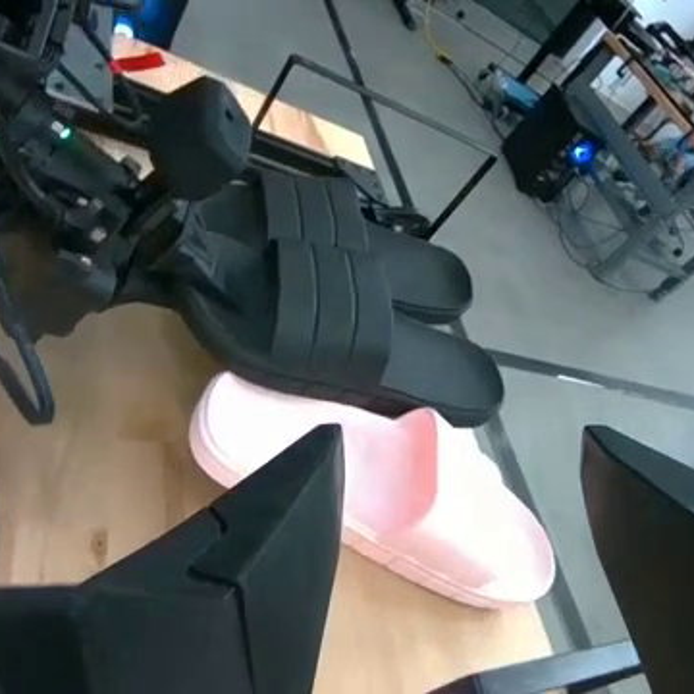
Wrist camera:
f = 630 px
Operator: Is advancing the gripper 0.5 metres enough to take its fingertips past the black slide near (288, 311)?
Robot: yes
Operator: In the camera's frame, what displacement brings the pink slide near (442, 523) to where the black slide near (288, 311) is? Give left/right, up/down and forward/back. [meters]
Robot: 0.096 left, then 0.124 up, then 0.031 forward
